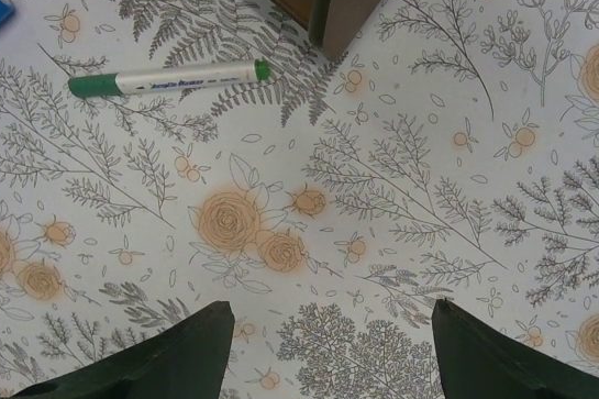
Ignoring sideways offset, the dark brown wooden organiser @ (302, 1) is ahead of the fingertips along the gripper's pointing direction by 17 centimeters.
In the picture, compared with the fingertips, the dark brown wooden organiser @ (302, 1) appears higher.
